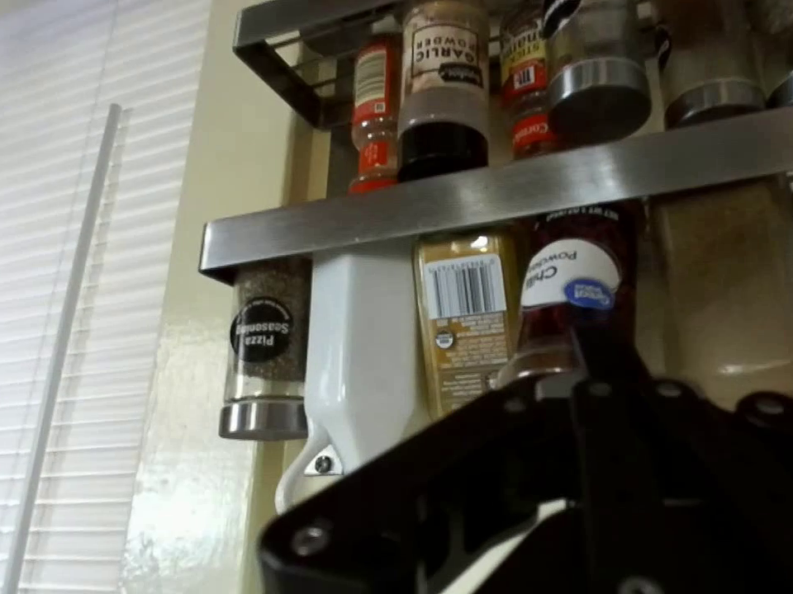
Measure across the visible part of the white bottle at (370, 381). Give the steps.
Actual size ≈ 5.2 cm
Opposite edges: (307, 371), (420, 390)
Size in the image = √((420 − 307)² + (390 − 371)²) = 115 px
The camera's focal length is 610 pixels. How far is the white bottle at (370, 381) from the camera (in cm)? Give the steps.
Depth = focal length × actual size ÷ size in the image = 610 × 5.2 ÷ 115 = 27.6 cm
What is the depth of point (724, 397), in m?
0.204
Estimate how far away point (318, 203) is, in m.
0.269
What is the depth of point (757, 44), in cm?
27.7
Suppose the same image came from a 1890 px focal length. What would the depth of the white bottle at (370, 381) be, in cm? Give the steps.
Depth = focal length × actual size ÷ size in the image = 1890 × 5.2 ÷ 115 = 85.5 cm
